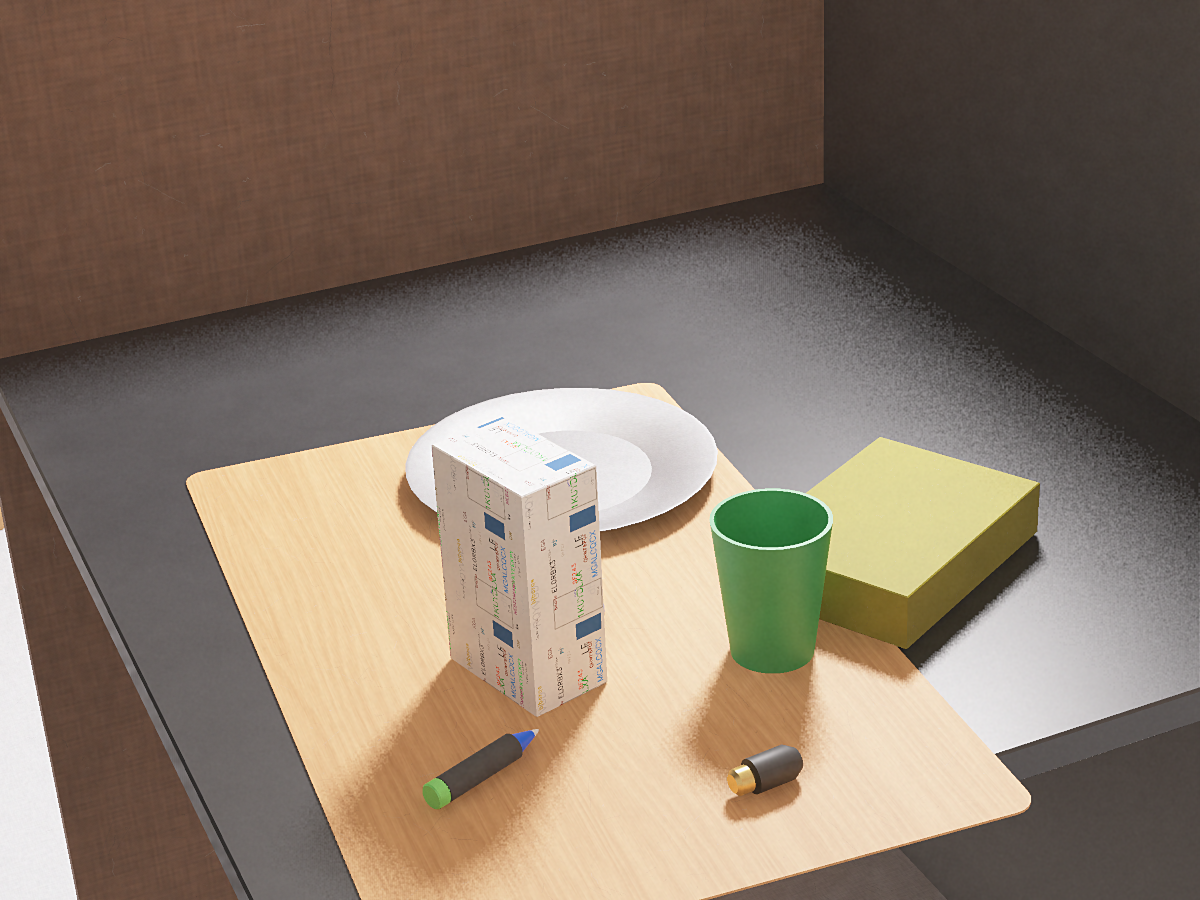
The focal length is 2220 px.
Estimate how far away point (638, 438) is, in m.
1.816
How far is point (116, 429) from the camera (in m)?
1.890
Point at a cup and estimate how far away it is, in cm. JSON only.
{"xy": [771, 579], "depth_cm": 146.9}
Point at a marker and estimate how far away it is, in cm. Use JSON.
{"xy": [476, 768], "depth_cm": 140.8}
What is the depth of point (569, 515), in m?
1.435
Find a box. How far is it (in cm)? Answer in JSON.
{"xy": [915, 536], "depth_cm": 158.5}
